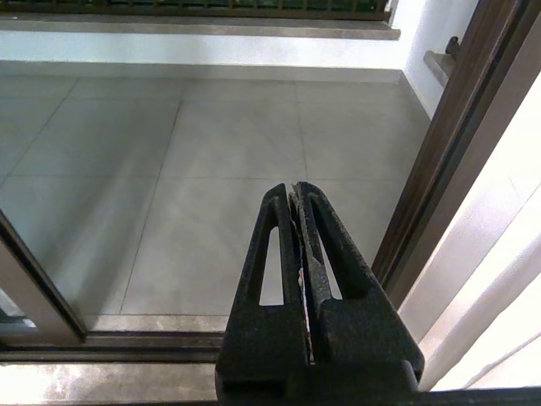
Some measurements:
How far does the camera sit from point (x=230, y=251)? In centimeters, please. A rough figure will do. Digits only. 121
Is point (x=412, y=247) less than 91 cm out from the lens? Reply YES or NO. YES
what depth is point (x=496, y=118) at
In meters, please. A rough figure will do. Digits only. 0.42
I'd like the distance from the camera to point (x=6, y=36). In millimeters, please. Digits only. 1824
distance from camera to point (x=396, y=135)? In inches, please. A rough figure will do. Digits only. 67
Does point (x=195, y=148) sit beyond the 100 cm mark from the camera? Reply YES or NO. YES
